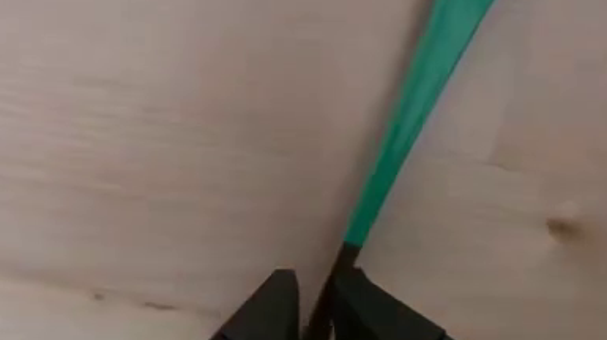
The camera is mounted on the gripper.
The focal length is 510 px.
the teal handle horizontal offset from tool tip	1.0 in right
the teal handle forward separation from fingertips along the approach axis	0.5 in
